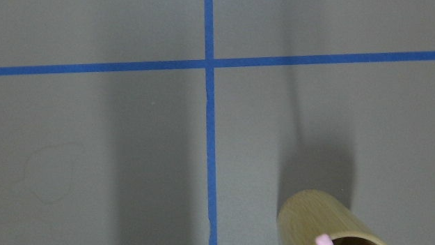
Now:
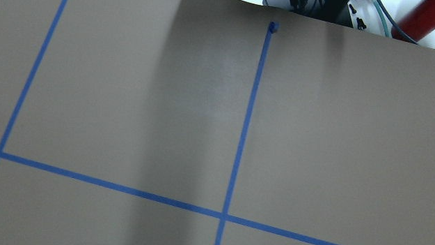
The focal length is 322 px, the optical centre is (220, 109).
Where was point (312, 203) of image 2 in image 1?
[332, 7]
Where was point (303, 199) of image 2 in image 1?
[316, 6]
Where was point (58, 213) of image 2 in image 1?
out of view
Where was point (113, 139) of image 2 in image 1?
[27, 7]
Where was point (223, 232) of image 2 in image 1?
[215, 84]
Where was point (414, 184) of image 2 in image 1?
out of view
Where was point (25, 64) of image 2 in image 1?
out of view
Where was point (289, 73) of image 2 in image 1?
out of view
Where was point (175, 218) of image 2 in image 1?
[146, 85]
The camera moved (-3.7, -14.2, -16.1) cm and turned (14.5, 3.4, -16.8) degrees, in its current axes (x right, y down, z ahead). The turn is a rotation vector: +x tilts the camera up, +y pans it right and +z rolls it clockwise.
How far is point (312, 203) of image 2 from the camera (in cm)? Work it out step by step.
Match in image 1: (332, 7)
Lens distortion: small
With the camera's turn undone = (332, 7) rotated by (-14.5, -3.4, 16.8) degrees = (320, 123)
Shift in y = 123 - 203 = -80 px
Pixels from centre = 123 - 109 = 14 px
Depth = (focal length · move down - pixels from centre · move ahead) / shift = (322 · (-14.2) - 14 · (-16.1)) / (-80) = (-4572.4 - (-225.4)) / (-80) = -4347 / (-80) = 54.3 cm
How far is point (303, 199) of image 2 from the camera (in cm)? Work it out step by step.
Match in image 1: (316, 6)
Lens distortion: small
With the camera's turn undone = (316, 6) rotated by (-14.5, -3.4, 16.8) degrees = (305, 118)
Shift in y = 118 - 199 = -81 px
Pixels from centre = 118 - 109 = 9 px
Depth = (focal length · move down - pixels from centre · move ahead) / shift = (322 · (-14.2) - 9 · (-16.1)) / (-81) = (-4572.4 - (-144.9)) / (-81) = -4427.5 / (-81) = 54.7 cm
